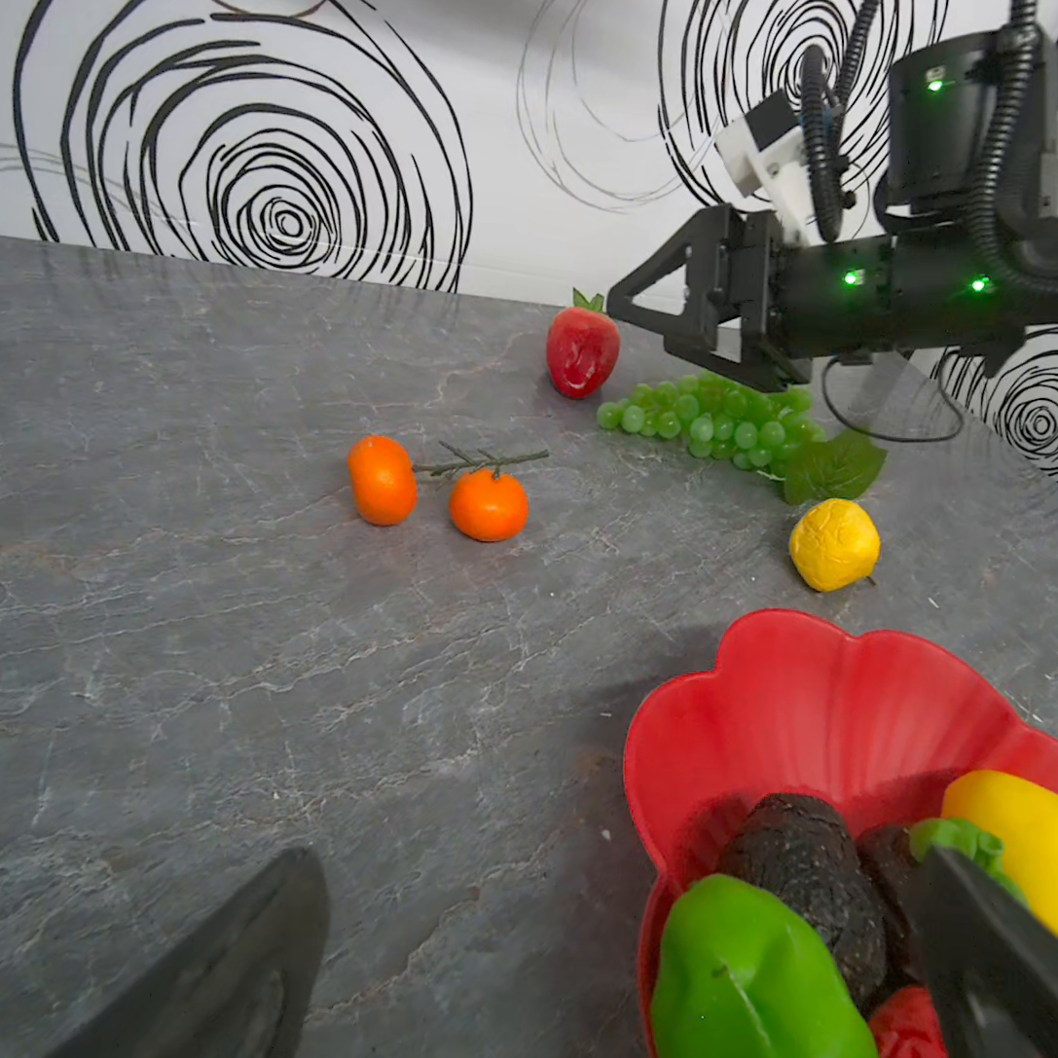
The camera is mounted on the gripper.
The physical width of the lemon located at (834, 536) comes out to 5.3 cm.
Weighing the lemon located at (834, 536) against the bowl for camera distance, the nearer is the bowl.
